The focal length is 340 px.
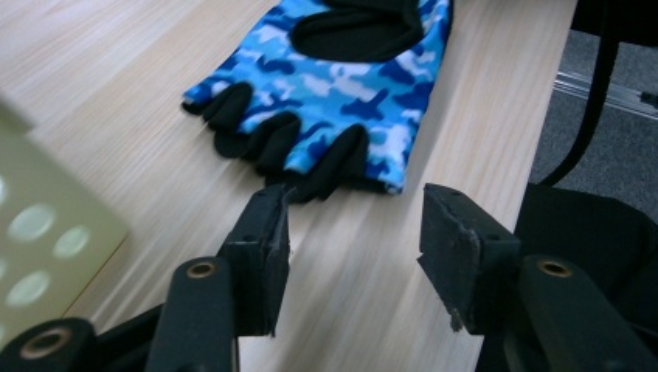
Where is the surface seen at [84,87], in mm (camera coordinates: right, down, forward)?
(-117, -47, 160)

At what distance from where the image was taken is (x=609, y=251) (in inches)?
8.94

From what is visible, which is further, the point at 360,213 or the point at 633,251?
the point at 633,251

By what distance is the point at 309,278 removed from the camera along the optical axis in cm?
11.7

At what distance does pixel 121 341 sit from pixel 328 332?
2.50 inches

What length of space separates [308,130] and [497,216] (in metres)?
0.081

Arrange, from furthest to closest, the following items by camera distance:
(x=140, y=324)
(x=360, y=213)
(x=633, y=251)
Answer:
(x=633, y=251) > (x=360, y=213) > (x=140, y=324)

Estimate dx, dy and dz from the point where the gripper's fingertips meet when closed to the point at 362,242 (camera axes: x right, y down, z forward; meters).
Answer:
(0.003, 0.013, 0.010)

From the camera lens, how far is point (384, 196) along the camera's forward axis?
0.433 feet

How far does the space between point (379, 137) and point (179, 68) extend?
0.350ft

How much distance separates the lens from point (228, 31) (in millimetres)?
180

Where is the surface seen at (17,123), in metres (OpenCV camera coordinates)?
(-0.069, -0.014, 0.074)

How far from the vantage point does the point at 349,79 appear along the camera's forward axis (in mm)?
146

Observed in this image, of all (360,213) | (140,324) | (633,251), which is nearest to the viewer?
(140,324)

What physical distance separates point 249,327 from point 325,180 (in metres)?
0.068

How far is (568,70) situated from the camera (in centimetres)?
102.7

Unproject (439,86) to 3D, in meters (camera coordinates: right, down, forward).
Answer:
(0.053, -0.048, 0.161)

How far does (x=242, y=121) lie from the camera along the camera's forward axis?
143 mm

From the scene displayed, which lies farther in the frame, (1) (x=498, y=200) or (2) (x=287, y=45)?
(2) (x=287, y=45)

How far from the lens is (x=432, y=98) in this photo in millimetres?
157

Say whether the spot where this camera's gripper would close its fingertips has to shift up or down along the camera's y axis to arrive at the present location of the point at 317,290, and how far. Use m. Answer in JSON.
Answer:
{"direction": "down", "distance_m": 0.028}

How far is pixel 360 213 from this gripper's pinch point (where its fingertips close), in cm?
1.6

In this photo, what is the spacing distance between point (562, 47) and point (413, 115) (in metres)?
0.102

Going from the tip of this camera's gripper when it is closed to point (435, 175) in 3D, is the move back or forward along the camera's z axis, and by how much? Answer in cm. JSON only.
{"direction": "forward", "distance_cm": 2.3}

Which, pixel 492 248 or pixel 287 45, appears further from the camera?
pixel 287 45

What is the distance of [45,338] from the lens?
0.053 metres

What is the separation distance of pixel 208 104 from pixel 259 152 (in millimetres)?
35
